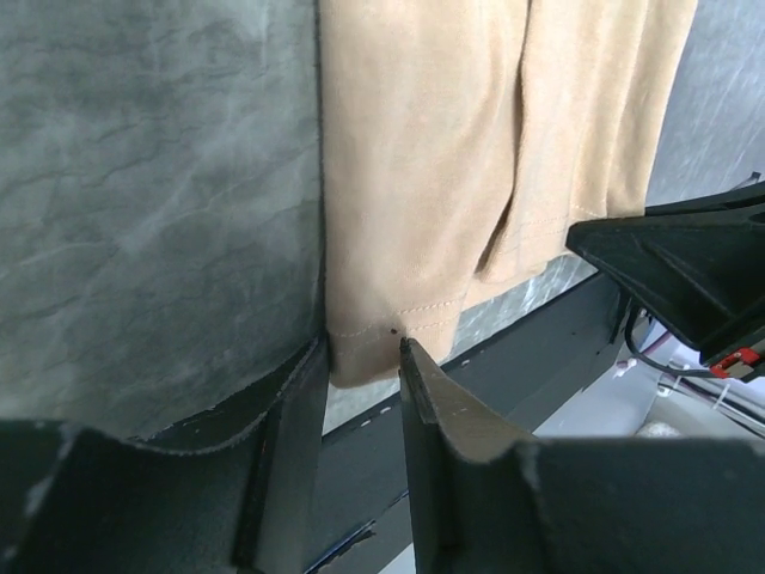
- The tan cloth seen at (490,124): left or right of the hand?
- Right
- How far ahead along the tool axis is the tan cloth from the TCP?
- About 0.054 m
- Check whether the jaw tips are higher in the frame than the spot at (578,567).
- Yes
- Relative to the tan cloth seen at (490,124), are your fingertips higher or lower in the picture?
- Lower
